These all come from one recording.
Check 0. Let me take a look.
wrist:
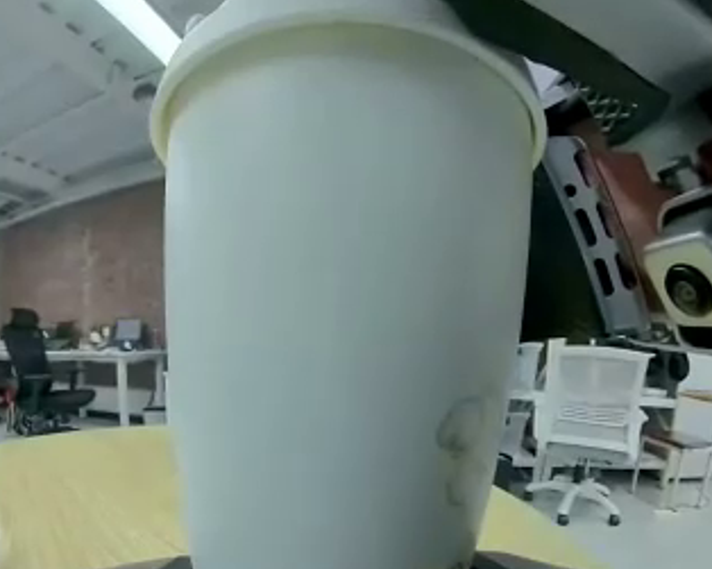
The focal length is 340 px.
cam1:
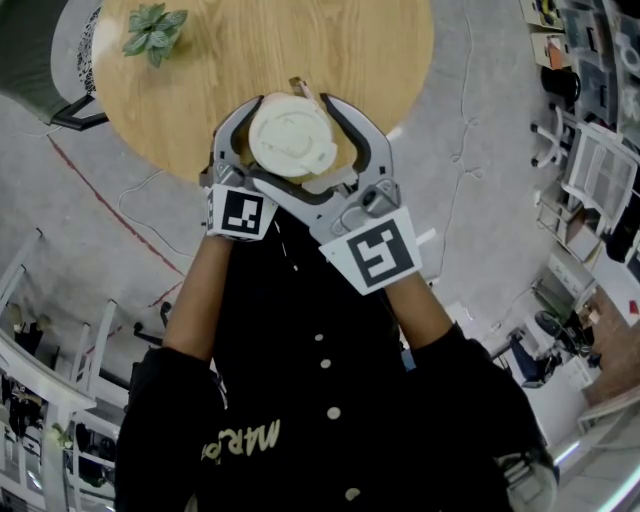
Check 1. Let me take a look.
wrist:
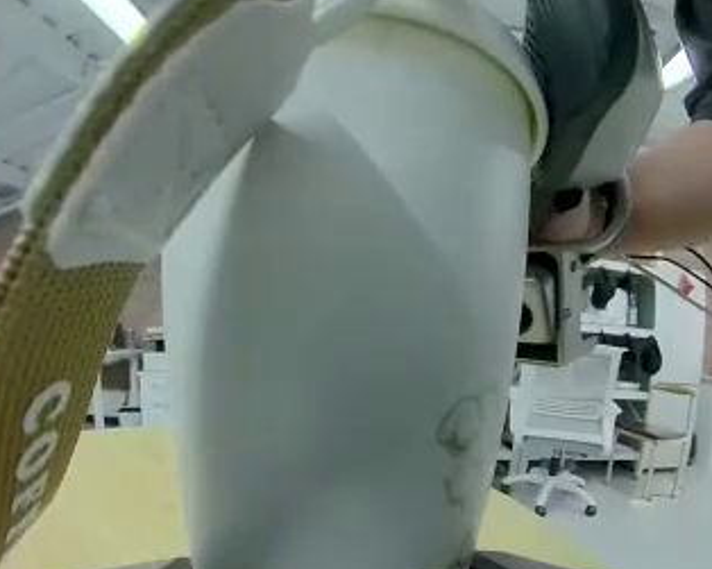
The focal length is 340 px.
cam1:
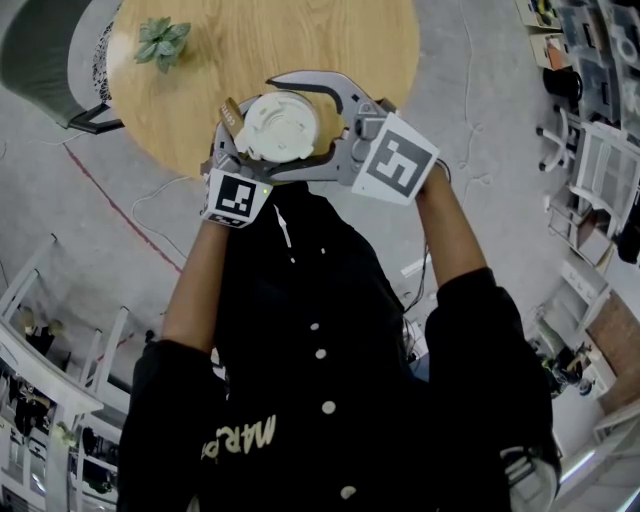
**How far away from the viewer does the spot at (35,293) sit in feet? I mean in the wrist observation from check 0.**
11.4 ft

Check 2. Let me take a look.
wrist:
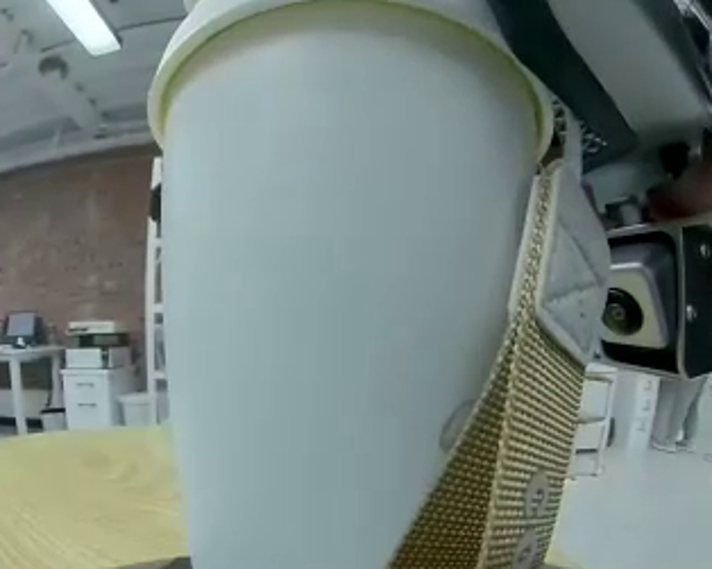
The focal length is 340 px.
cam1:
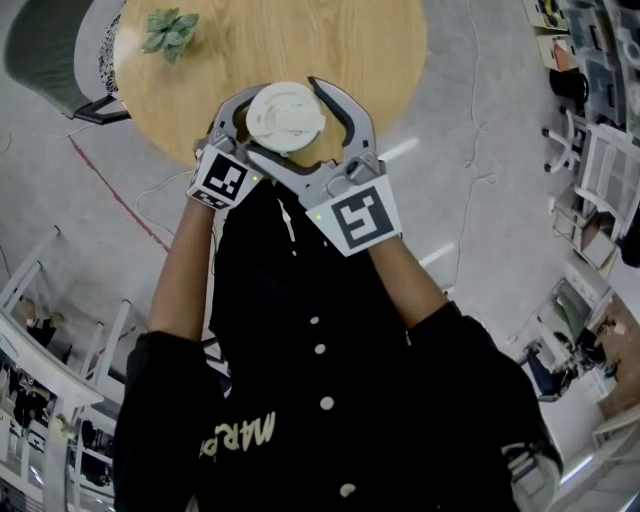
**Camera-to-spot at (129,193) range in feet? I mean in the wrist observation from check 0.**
11.3 ft

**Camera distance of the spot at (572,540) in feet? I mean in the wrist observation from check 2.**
4.0 ft

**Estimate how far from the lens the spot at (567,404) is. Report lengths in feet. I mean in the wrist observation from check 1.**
5.2 ft

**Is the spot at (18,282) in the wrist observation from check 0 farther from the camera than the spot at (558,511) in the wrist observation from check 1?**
yes

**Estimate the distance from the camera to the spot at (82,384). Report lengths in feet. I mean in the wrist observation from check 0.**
10.1 ft

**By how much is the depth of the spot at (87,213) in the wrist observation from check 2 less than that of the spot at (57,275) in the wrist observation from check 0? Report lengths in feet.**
2.5 ft

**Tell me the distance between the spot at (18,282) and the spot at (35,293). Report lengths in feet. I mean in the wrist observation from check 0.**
1.5 ft

